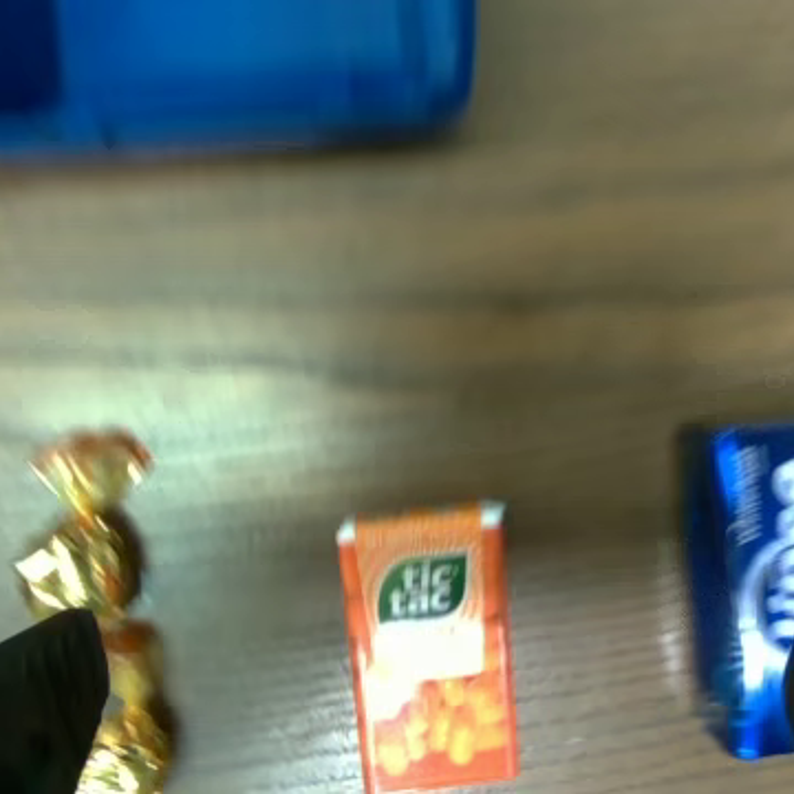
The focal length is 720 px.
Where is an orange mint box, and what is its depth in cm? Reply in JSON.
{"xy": [417, 559], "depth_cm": 16.0}
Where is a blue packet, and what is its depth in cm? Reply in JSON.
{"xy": [781, 539], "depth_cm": 15.9}
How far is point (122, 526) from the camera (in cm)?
17.0
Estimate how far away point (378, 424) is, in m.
0.177
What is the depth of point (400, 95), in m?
0.138
